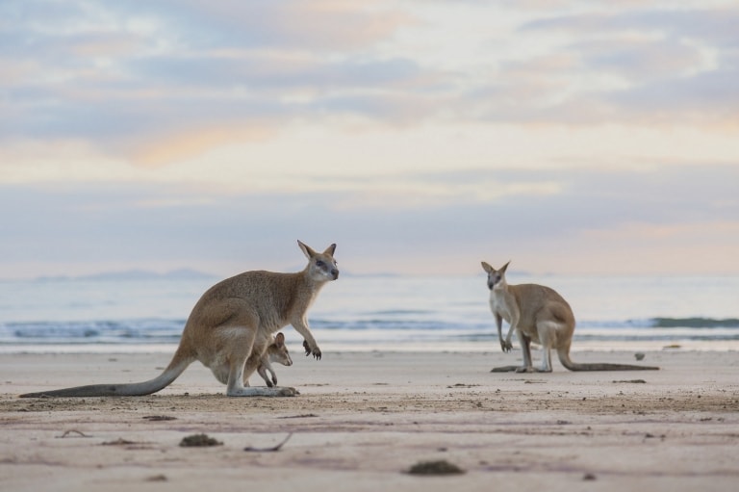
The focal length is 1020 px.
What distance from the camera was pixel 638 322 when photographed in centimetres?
3098

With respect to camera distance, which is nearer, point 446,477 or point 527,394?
point 446,477

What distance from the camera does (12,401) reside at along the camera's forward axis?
8.82 m

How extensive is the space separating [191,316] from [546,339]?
6.25 meters

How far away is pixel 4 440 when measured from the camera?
5.85 meters

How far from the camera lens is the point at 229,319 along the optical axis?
30.2 feet

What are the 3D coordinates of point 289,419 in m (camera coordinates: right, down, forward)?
(-0.55, 1.18, 6.90)

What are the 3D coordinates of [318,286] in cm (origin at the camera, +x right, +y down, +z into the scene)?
(-51, 40, 1012)

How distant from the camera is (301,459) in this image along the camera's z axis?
16.7ft

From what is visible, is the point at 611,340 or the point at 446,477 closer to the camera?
the point at 446,477

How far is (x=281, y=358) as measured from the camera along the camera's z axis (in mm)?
11133

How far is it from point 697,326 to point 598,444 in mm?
25066

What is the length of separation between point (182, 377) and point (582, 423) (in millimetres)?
8458

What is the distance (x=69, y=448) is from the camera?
5.58 meters

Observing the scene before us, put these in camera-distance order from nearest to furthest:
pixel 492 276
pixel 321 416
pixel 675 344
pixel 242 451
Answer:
1. pixel 242 451
2. pixel 321 416
3. pixel 492 276
4. pixel 675 344

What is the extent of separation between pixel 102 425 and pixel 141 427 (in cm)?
37

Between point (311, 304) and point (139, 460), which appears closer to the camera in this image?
point (139, 460)

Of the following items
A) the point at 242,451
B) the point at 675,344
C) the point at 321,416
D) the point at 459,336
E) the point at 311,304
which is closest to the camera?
the point at 242,451

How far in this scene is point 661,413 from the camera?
7.07 m

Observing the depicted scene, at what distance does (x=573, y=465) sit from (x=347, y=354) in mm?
14253

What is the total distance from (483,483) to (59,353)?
17.0m

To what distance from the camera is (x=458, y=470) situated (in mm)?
4672

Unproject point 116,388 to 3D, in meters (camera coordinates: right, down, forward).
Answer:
(-2.27, 1.28, 9.14)
